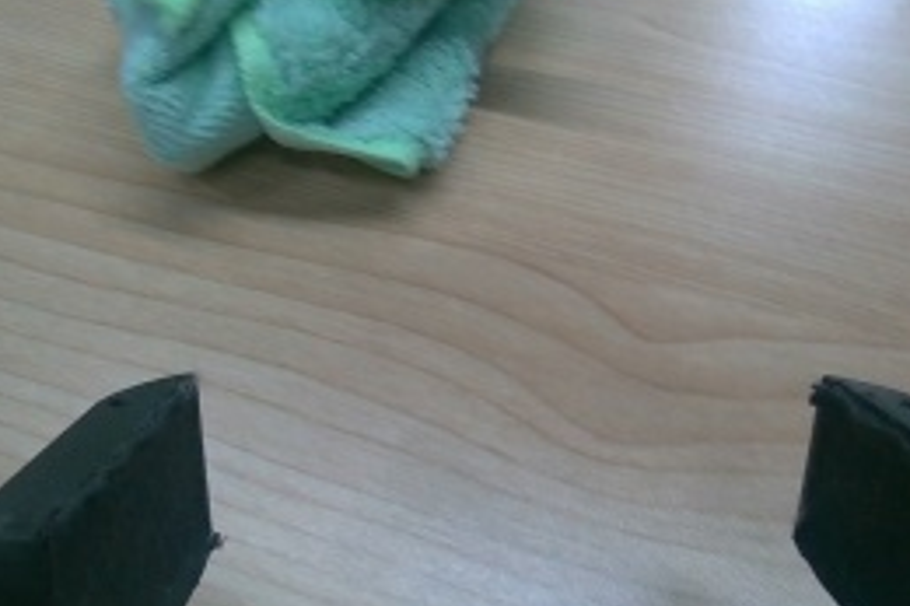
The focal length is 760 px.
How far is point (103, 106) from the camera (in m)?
0.20
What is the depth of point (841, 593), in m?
0.09
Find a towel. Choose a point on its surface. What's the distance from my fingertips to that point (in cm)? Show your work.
Where the fingertips would meet: at (496, 415), depth ≈ 11.2 cm
Towel: at (309, 47), depth ≈ 15.8 cm
Ahead = object depth - fingertip depth = 15.8 - 11.2 = 4.6 cm
Right of the fingertips ≈ -3.5 cm
Down from the fingertips ≈ -7.4 cm
Straight-line distance = sqrt(ahead^2 + right^2 + down^2) = sqrt(4.6^2 + (-3.5)^2 + (-7.4)^2) = 9.4 cm
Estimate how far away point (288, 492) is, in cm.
13.6
